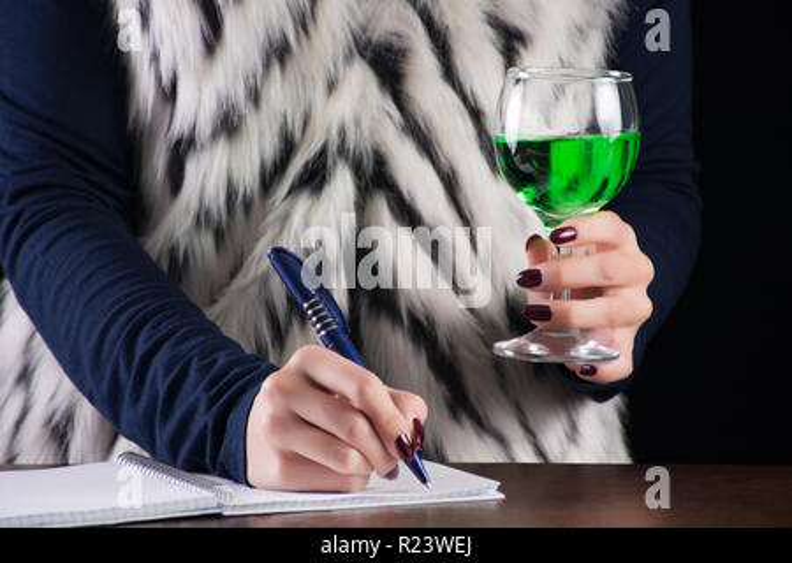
Query: Is the camera closer to the spot at pixel (11,321) than to the sweater cuff seen at (242,431)?
Result: Nope
Query: Is the camera closer to the spot at pixel (437,30) than to the spot at pixel (175,447)?
Result: Nope
Query: Is the camera closer to the wine glass than to the spot at pixel (447,64)?
Result: Yep
Query: Estimate the distance between the camera and the blue ballpoint pen.
Result: Roughly 889 millimeters
